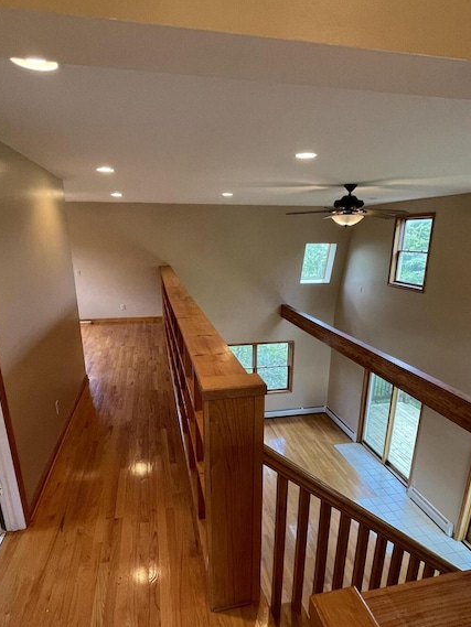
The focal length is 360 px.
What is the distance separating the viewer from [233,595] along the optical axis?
1521 millimetres

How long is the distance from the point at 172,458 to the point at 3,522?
1.16 m

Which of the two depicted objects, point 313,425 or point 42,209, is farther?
point 313,425

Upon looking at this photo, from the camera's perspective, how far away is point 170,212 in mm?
6525

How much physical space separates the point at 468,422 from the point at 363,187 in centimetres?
282

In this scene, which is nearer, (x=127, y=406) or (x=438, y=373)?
(x=127, y=406)

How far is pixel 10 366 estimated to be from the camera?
2.10m

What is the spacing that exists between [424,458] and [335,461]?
65.7 inches

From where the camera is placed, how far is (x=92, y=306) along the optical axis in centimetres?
700

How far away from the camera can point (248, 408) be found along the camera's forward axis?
131 cm

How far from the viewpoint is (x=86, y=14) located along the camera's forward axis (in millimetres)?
729

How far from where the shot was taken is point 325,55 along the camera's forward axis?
2.78 feet

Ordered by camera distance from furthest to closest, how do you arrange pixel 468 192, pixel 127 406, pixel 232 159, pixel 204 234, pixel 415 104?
pixel 204 234
pixel 468 192
pixel 127 406
pixel 232 159
pixel 415 104

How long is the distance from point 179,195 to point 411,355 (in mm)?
4317

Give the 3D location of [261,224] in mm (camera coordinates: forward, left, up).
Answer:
(6961, -490, 1576)

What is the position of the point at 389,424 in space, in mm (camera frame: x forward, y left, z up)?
(6155, -2718, -2004)

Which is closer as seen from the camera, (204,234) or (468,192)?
(468,192)

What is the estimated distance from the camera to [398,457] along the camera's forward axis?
593 cm

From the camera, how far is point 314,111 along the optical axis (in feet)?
6.04

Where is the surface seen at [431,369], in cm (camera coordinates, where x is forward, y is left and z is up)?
(534, -293, -89)

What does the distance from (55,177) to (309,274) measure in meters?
5.49

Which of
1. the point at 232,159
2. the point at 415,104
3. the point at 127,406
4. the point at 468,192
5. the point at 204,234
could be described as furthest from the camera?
the point at 204,234

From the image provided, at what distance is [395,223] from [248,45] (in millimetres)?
6141
